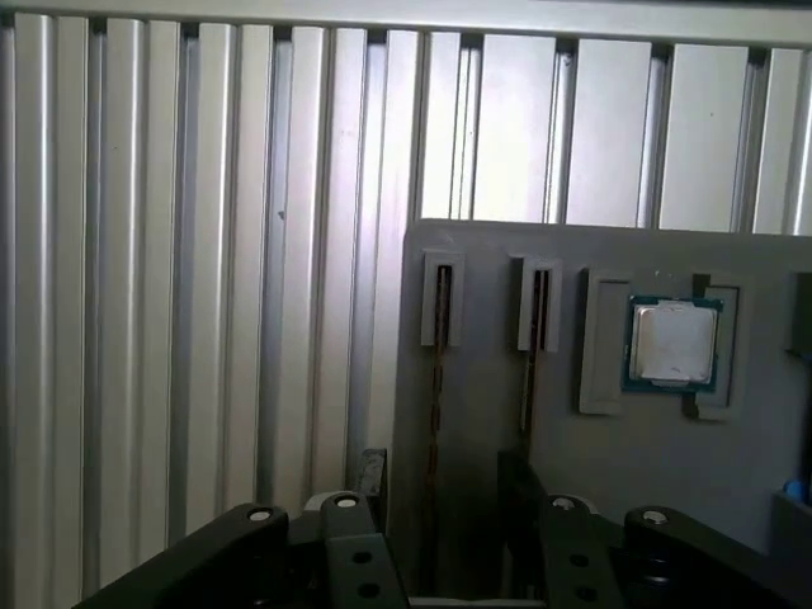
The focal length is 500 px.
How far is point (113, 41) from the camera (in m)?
0.21
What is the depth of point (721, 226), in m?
0.20
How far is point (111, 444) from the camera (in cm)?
22.0
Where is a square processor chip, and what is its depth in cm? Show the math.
Pixel: (669, 355)
Edges: (670, 391), (675, 299)
Span in pixels = √((675 − 670)² + (391 − 299)²) = 92 px
Physical span ≈ 3.6 cm
Distance = focal length × physical span ÷ span in pixels = 500 × 3.6 ÷ 92 = 19.6 cm
